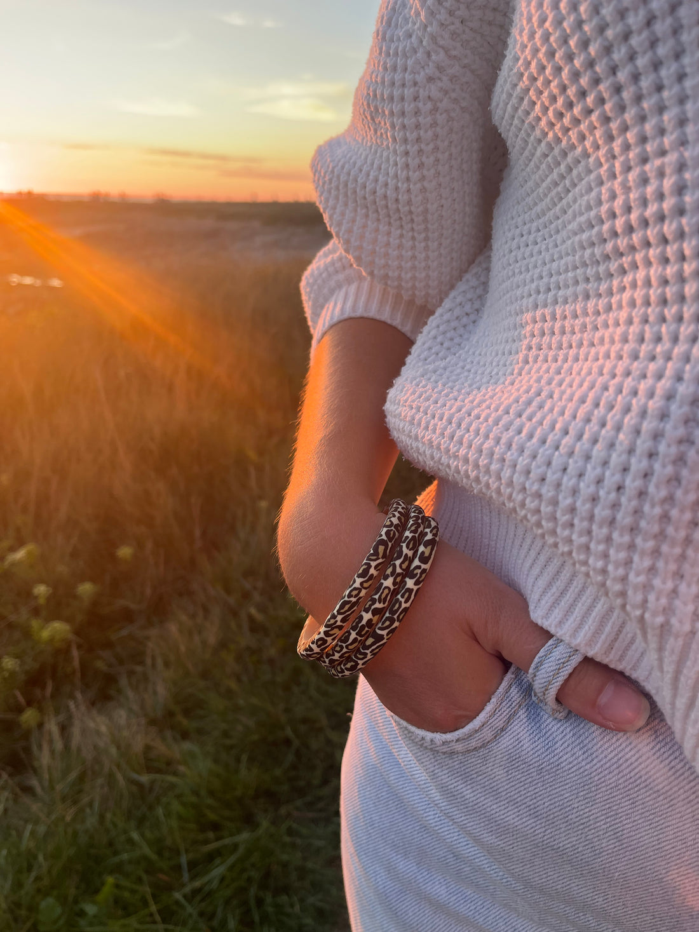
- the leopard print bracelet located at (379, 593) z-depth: 28.9cm
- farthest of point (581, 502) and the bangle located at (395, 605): the bangle located at (395, 605)
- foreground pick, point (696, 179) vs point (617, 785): point (696, 179)
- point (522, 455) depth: 25.6cm
